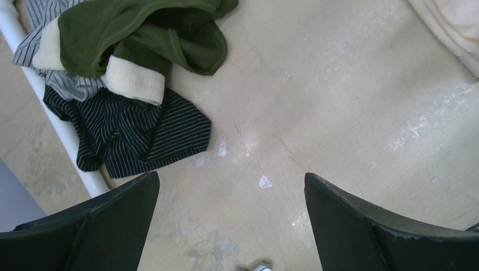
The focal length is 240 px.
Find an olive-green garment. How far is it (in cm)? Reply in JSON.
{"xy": [155, 33], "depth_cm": 25.6}
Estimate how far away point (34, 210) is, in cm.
42.1
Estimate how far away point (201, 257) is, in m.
0.353
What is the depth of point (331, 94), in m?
0.280
